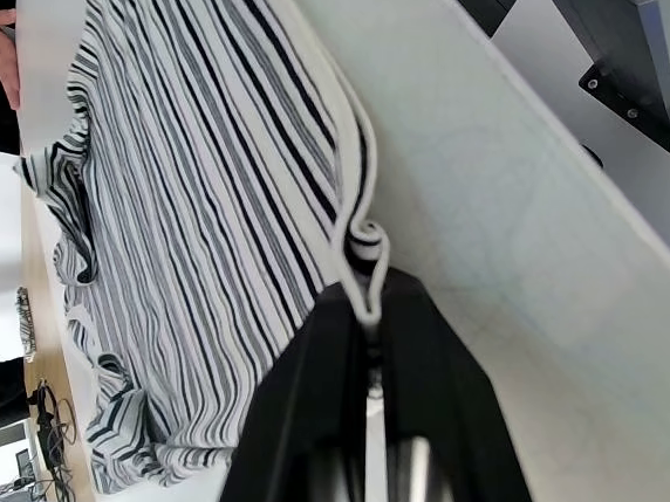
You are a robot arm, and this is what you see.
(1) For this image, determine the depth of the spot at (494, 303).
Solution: 0.090 m.
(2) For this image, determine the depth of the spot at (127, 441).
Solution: 0.272 m.
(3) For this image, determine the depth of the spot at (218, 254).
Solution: 0.157 m.
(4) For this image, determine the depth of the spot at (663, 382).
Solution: 0.077 m.
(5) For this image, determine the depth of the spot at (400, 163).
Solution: 0.106 m.
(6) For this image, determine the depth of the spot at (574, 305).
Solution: 0.084 m.
